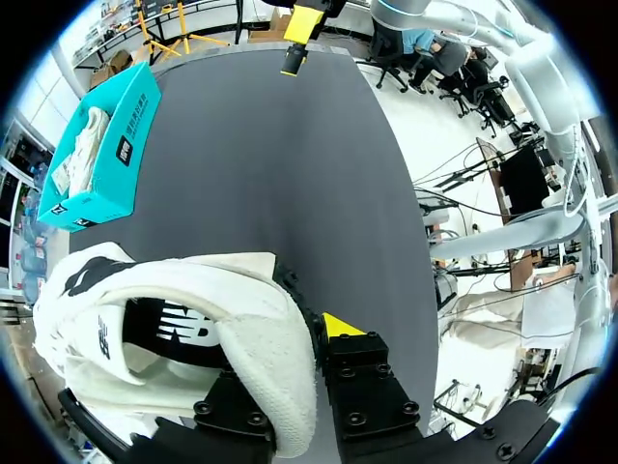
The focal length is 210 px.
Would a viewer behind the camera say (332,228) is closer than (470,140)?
Yes

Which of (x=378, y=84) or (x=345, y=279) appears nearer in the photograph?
(x=345, y=279)

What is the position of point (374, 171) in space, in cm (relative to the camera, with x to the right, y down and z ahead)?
(16.1, -15.7, 45.6)

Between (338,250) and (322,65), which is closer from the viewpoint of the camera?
(338,250)

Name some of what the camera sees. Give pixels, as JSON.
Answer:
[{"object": "teal shoebox", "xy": [107, 146]}, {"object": "shoe", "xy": [194, 309]}]

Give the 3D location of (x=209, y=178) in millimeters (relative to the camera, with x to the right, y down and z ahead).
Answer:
(-205, -122, 379)

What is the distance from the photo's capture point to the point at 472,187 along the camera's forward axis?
5.456 feet

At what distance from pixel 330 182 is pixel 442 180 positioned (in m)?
1.64

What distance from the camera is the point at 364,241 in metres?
0.42

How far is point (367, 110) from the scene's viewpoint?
502mm

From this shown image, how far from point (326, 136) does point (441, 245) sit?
0.78m

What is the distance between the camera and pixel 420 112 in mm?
1699

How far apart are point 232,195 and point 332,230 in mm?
213

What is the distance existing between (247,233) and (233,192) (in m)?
0.09

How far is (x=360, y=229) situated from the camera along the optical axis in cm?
41.9

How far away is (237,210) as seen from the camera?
14.93 inches

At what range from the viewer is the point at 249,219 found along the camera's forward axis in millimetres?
380

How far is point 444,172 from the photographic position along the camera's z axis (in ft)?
5.08
